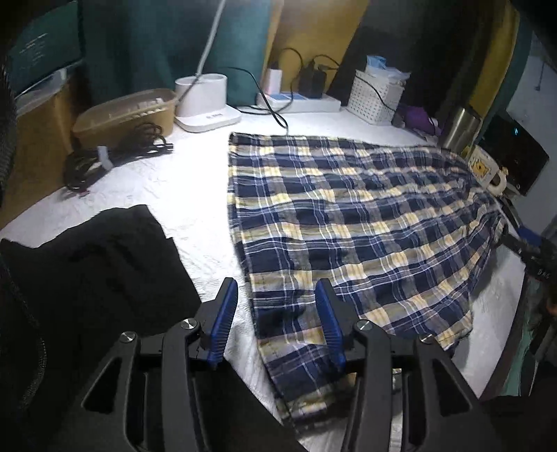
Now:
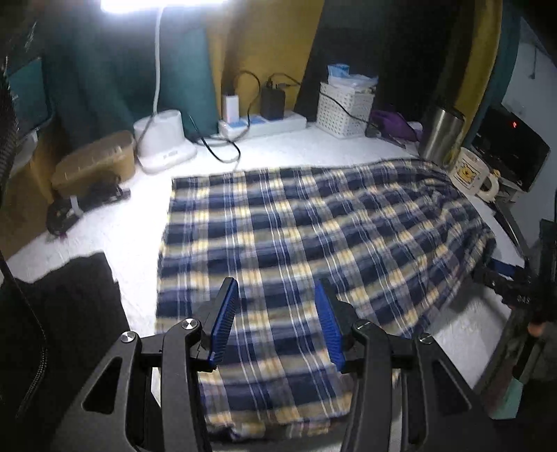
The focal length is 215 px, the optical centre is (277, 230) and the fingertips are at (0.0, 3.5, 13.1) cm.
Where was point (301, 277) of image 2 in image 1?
[382, 233]
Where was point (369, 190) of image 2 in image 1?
[413, 169]
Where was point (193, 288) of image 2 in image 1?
[288, 237]
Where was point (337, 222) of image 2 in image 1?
[398, 189]
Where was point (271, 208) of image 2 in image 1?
[339, 172]
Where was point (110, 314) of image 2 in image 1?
[167, 272]
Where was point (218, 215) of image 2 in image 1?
[289, 172]
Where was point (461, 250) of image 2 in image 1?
[488, 225]
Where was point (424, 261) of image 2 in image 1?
[464, 230]
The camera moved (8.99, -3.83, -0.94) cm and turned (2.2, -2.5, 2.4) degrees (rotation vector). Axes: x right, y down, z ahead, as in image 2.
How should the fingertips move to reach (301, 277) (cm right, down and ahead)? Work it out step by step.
Same point in image 1: (382, 233)
Lens distortion: too large to triangulate
Estimated depth ≈ 19.7 cm
Right of the camera = (x − centre x) × depth / focal length = (301 − 277) × 19.7 / 215 = 2.2 cm
Down from the camera = (y − centre y) × depth / focal length = (277 − 230) × 19.7 / 215 = 4.3 cm
From the fingertips = (right, down, depth) − fingertips = (2.2, 4.3, 19.7) − (0.0, 3.5, 13.1) = (2.2, 0.8, 6.6) cm
Would the fingertips close on that exact spot? no
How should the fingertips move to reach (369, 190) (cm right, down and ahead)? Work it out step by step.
Same point in image 1: (413, 169)
Lens distortion: too large to triangulate
Estimated depth ≈ 28.3 cm
Right of the camera ≈ 13.2 cm
Down from the camera ≈ -5.7 cm
From the fingertips = (right, down, depth) − fingertips = (13.2, -5.7, 28.3) − (0.0, 3.5, 13.1) = (13.2, -9.2, 15.2) cm
Would the fingertips close on that exact spot? no
